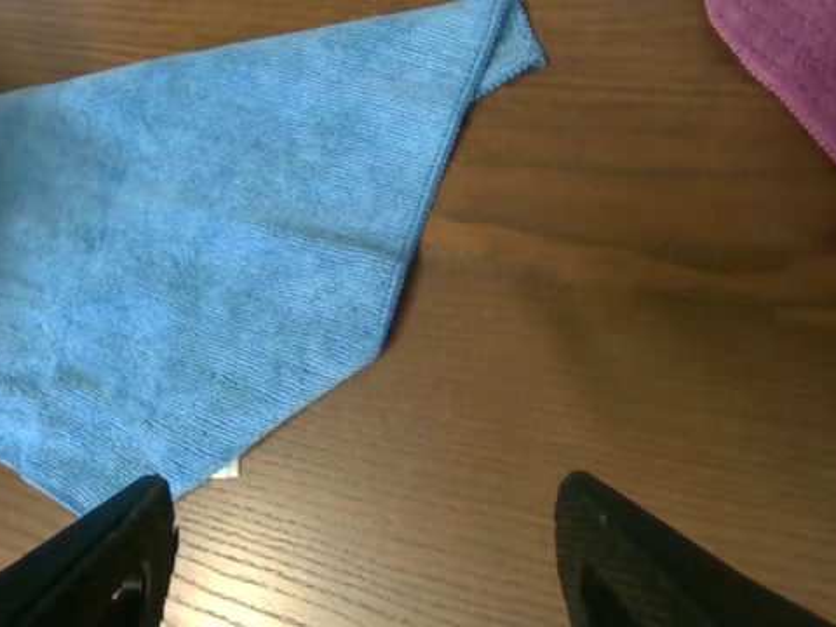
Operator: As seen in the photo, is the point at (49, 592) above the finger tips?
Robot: no
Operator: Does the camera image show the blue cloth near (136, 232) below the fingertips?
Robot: no
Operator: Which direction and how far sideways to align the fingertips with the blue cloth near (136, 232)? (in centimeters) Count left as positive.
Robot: 10.6
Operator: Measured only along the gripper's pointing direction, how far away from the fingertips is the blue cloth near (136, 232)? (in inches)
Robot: 7.3
